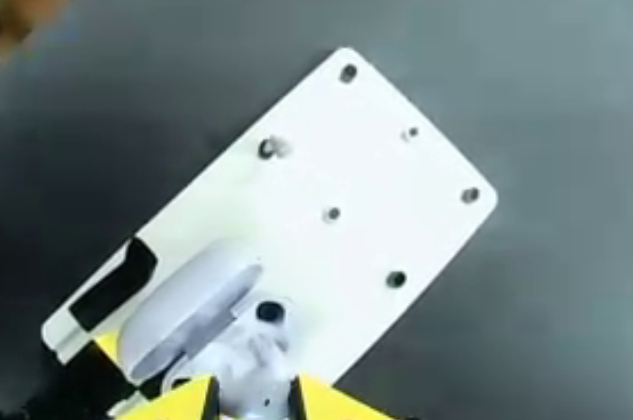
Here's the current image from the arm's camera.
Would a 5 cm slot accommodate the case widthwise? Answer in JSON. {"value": true}
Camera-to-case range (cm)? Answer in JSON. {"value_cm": 12.8}
